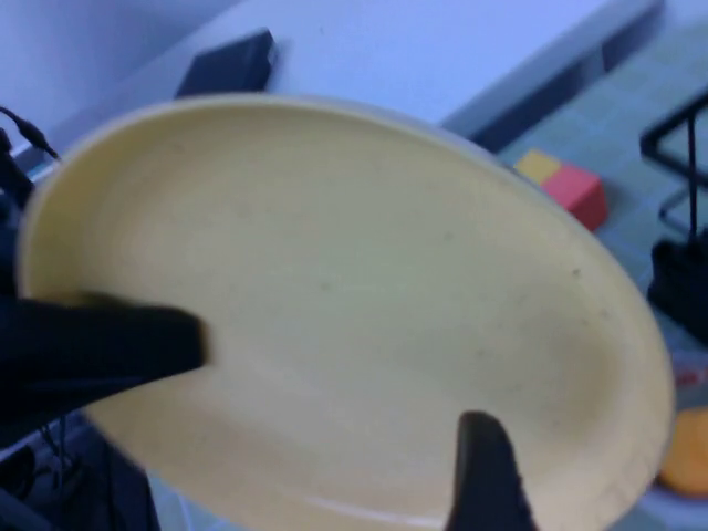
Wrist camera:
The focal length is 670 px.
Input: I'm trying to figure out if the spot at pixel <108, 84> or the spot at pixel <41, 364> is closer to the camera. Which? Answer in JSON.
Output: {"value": "spot at pixel <41, 364>"}
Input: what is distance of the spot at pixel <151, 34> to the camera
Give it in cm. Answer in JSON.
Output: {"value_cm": 109.2}
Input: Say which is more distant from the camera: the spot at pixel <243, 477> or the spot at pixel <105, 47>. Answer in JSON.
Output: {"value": "spot at pixel <105, 47>"}
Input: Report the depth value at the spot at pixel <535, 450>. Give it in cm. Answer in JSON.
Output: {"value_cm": 19.7}
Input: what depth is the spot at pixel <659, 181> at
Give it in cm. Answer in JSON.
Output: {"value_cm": 49.0}
